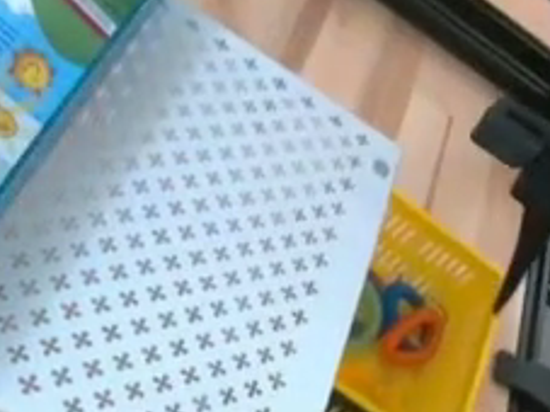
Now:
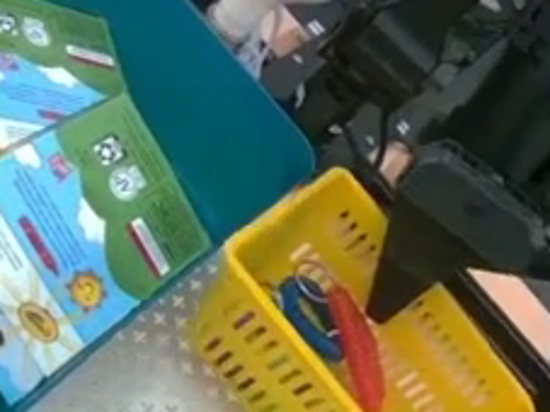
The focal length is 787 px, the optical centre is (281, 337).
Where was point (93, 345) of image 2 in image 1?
[53, 124]
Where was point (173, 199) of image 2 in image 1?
out of view
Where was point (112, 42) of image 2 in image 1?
out of view
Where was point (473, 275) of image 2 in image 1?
out of view
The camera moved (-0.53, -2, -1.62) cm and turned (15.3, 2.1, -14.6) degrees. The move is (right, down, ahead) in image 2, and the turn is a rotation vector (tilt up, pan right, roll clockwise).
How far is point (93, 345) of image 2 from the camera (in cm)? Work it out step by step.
Same point in image 1: (53, 124)
Lens distortion: small
Corrected for the turn = (53, 124) rotated by (-15.3, -2.1, 14.6) degrees = (65, 284)
Parallax in y = 284 - 345 = -61 px
Pixels from centre = 284 - 337 = -53 px
Depth = (focal length * move down - pixels from centre * move ahead) / parallax = (787 * (-2) - (-53) * (-1.62)) / (-61) = (-1574 - 85.86) / (-61) = -1659.86 / (-61) = 27.2 cm
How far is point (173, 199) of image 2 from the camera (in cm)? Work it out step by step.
Same point in image 1: out of view, so can't triangulate
Depth: about 32.3 cm
